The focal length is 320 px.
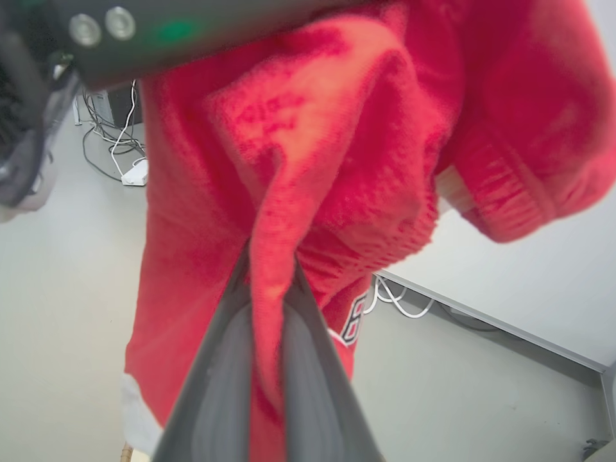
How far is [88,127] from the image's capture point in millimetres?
1515

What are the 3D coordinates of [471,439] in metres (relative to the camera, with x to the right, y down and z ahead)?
(0.278, 0.354, 0.555)

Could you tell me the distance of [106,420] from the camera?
0.49m

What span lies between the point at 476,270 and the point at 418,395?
0.27 meters

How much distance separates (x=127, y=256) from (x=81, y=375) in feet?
1.16

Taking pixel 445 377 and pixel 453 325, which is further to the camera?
pixel 453 325

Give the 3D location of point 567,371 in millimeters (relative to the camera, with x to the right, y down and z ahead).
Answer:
(538, 291, 691)

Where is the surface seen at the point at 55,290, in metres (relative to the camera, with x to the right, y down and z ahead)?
(-0.622, 0.148, 0.697)

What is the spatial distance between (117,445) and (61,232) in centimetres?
70.4

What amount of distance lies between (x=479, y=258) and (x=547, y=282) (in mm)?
114

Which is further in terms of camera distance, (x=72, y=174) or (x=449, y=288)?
(x=72, y=174)

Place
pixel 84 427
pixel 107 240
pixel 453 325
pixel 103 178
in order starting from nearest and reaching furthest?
pixel 84 427, pixel 453 325, pixel 107 240, pixel 103 178

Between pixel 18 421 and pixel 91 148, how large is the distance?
1275mm

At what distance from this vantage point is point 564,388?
25.84 inches

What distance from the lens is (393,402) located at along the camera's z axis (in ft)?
1.94

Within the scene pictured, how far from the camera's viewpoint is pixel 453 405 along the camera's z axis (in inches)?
23.70

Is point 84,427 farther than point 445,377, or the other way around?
point 445,377

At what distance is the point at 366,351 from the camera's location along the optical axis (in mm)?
674

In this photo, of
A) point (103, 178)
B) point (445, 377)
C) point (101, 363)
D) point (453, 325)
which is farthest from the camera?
point (103, 178)

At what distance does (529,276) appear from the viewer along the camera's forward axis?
2.019ft

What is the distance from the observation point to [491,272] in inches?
25.48

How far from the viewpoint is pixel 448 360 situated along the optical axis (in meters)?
0.68

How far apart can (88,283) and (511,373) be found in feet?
3.20
